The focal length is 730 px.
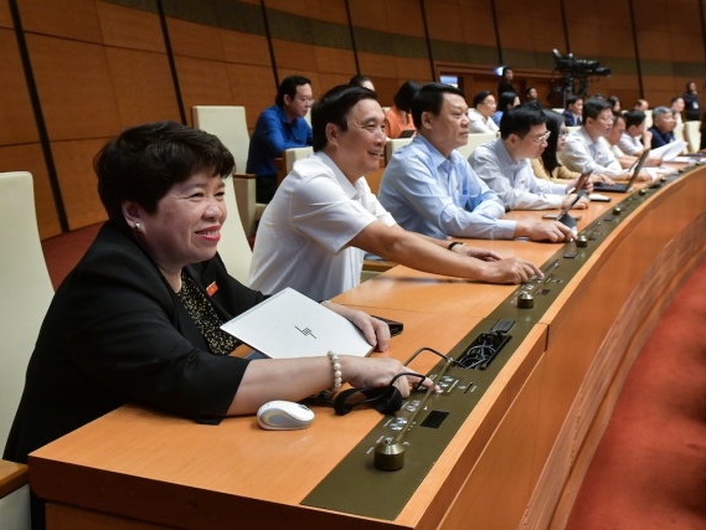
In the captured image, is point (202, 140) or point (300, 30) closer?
point (202, 140)

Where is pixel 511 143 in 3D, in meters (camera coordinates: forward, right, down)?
(3.13, 0.67, -0.52)

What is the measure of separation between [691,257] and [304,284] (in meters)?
3.60

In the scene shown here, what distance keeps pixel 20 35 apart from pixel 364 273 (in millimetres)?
3027

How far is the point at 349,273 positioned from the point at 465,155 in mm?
1898

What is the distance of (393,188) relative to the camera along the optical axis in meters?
2.58

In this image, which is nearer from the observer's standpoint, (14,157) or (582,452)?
(582,452)

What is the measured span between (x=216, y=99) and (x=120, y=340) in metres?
5.48

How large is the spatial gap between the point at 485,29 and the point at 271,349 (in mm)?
10592

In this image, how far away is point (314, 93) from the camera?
7564 mm

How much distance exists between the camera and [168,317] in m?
1.11

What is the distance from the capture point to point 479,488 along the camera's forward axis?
0.96 m

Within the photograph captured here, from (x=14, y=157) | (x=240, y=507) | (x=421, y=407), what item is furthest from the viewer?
(x=14, y=157)

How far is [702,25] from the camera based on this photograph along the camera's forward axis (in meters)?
12.7

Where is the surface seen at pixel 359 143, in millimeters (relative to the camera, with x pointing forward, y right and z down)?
(1982, 17, -328)

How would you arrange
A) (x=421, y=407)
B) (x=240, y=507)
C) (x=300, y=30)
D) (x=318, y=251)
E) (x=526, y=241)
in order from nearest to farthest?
(x=240, y=507)
(x=421, y=407)
(x=318, y=251)
(x=526, y=241)
(x=300, y=30)

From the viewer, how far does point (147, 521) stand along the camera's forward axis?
82 cm

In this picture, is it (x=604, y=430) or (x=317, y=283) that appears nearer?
(x=317, y=283)

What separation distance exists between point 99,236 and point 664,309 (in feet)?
11.3

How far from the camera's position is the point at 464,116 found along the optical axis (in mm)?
2633

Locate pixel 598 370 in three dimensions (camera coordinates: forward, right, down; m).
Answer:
(2.31, 0.77, 0.33)

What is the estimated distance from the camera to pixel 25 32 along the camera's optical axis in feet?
13.9

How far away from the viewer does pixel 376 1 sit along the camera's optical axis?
8.92m
